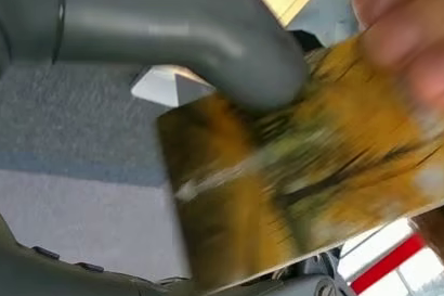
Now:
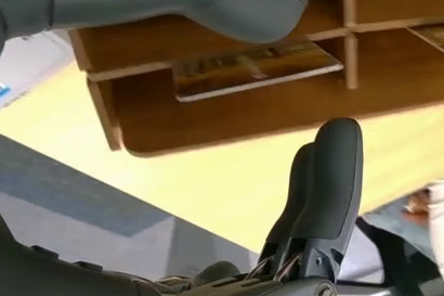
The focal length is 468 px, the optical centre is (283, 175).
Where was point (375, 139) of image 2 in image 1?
out of view
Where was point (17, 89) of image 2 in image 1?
out of view
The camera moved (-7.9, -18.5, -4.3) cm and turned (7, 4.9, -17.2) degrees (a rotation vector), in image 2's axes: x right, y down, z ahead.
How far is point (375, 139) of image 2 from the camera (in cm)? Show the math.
In image 1: out of view, so can't triangulate
Depth ≈ 48.9 cm
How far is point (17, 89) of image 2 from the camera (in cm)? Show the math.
In image 1: out of view, so can't triangulate
Depth ≈ 28.2 cm
